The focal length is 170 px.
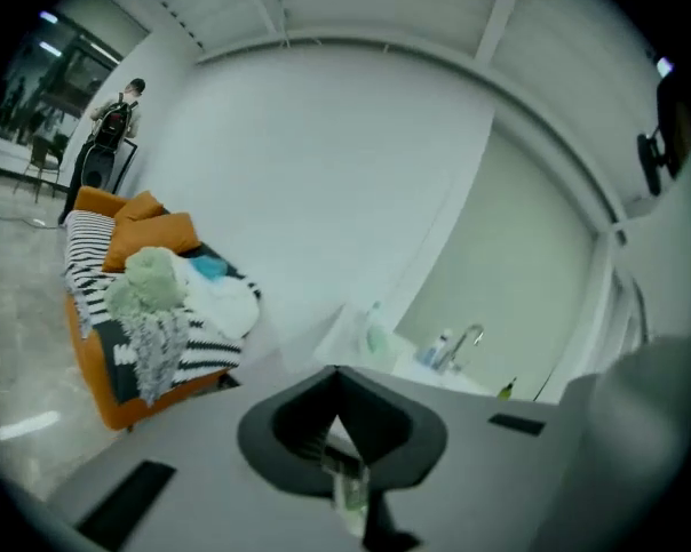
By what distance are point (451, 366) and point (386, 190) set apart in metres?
0.830

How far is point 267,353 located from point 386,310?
0.605 meters

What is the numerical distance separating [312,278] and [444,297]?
2.327ft

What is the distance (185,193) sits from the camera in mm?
844

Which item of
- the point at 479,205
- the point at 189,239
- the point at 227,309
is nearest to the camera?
the point at 227,309

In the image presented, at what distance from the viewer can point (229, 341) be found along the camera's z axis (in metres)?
0.527

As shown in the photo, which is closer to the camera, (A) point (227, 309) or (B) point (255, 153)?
(A) point (227, 309)

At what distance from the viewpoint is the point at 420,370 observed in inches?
22.55

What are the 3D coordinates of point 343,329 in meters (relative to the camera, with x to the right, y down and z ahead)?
(-0.004, 0.147, 0.456)

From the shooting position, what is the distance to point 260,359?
748mm

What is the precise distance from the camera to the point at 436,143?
0.740 metres

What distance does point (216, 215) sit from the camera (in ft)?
2.660

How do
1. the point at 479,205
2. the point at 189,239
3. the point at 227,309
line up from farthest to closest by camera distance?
1. the point at 479,205
2. the point at 189,239
3. the point at 227,309

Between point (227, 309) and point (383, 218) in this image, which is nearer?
point (227, 309)

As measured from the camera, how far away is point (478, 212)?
87.2cm

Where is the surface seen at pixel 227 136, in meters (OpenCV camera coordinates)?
(-0.794, -0.971, 0.845)

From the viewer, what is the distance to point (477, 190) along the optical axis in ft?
2.874

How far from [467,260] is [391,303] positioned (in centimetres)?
55.3

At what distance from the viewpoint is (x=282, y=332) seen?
0.752 m

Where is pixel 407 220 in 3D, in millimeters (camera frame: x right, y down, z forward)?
(281, -253, 739)

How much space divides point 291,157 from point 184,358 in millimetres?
996

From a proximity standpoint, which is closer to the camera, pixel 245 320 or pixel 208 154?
pixel 245 320

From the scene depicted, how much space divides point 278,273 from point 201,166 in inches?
39.60
